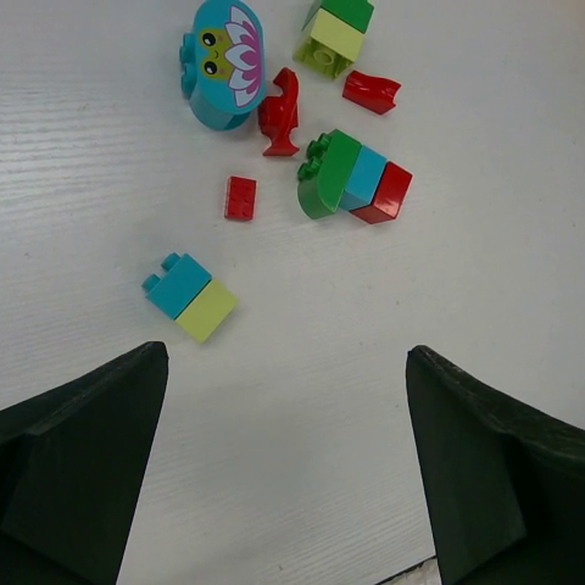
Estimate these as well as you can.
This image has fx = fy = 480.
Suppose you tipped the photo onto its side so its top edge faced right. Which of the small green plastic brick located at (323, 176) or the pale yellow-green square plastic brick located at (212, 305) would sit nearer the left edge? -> the pale yellow-green square plastic brick
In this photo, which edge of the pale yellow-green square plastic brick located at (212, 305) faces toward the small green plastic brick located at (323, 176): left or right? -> right
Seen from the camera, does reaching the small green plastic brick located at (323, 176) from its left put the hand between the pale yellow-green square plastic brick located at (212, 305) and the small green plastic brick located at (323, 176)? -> yes
